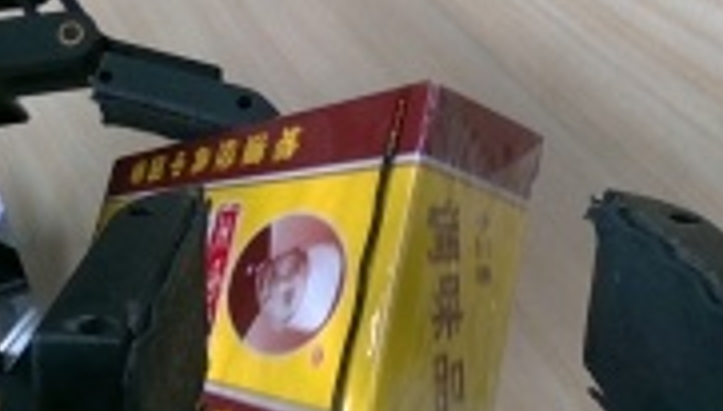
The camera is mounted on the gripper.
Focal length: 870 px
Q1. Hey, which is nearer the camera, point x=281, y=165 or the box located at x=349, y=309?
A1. The box located at x=349, y=309

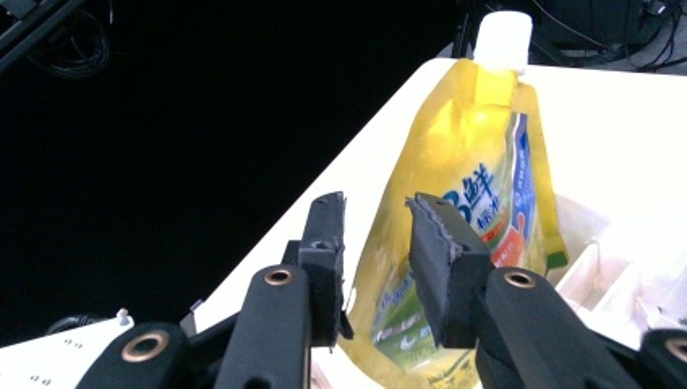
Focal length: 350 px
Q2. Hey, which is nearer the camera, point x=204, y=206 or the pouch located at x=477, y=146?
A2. The pouch located at x=477, y=146

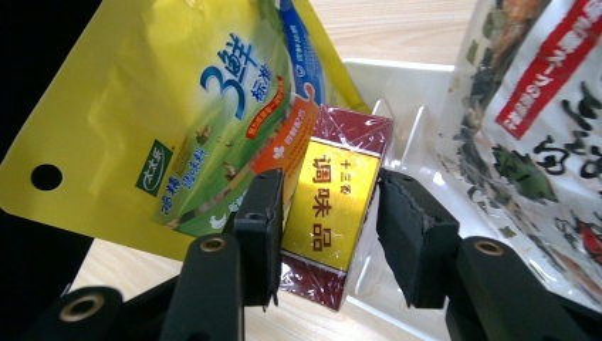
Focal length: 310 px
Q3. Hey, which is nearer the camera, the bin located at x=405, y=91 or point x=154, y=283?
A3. The bin located at x=405, y=91

